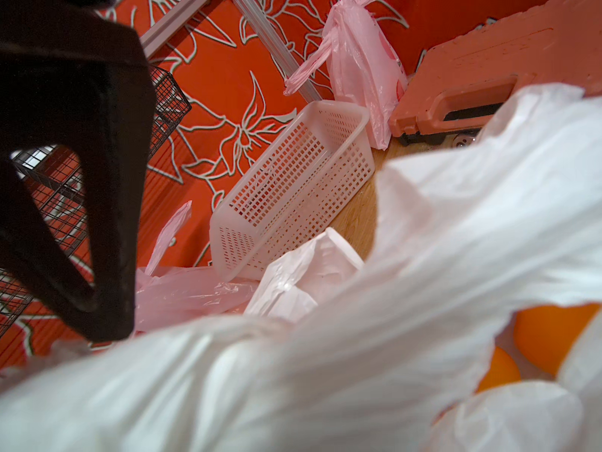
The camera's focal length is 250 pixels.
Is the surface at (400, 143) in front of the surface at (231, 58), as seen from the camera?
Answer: yes
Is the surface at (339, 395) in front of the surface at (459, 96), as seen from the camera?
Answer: yes
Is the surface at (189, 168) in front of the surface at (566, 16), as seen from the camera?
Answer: no
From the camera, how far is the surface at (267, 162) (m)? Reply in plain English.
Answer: The scene depth at the surface at (267, 162) is 0.594 m.
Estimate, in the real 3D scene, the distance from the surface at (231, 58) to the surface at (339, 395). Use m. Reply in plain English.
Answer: The straight-line distance between the surface at (231, 58) and the surface at (339, 395) is 0.789 m.
